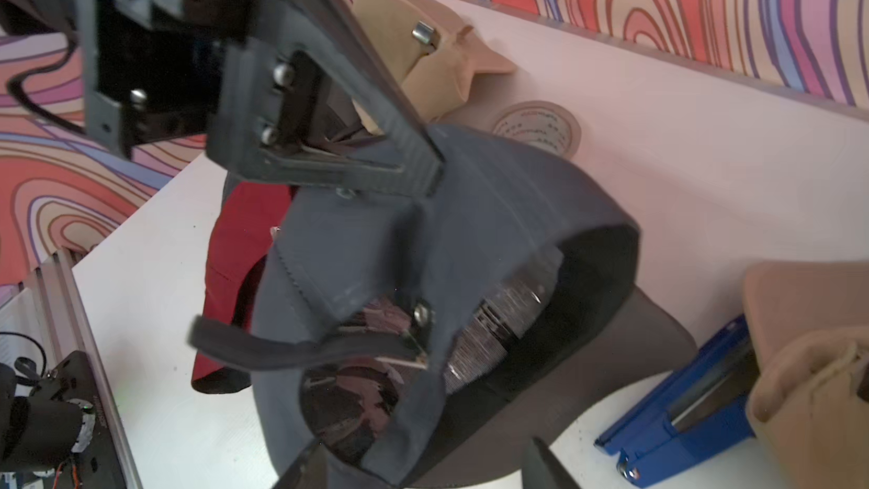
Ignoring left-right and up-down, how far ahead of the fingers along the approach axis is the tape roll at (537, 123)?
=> Still 35.5 centimeters.
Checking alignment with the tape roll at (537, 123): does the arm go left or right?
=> From what I can see, right.
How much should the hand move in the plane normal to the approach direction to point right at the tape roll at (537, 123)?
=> Shift 11.9 centimeters right and 3.7 centimeters up.
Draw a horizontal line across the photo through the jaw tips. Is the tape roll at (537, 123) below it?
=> No.
